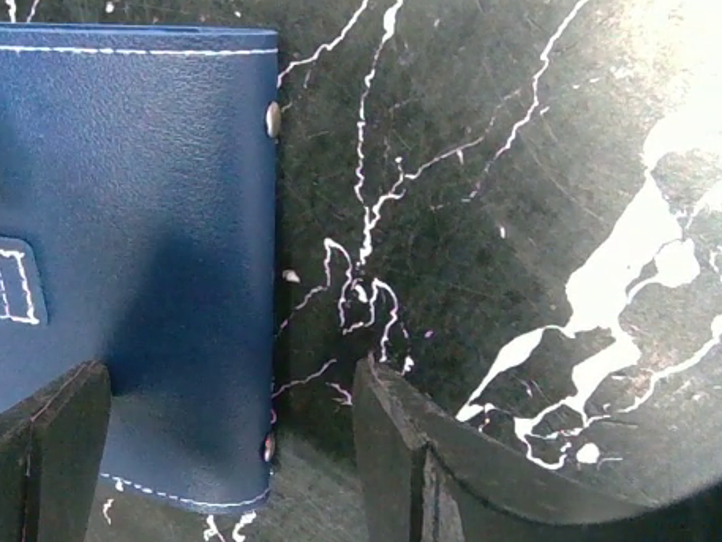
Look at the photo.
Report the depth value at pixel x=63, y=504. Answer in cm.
Maybe 10.6 centimeters.
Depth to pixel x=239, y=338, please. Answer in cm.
13.8 centimeters or so.
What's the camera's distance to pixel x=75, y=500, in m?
Looks like 0.112 meters.
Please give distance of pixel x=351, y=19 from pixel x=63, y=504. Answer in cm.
Around 10.0 centimeters, point to point.
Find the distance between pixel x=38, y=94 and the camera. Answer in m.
Close to 0.119 meters.
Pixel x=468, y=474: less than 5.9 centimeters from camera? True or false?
false
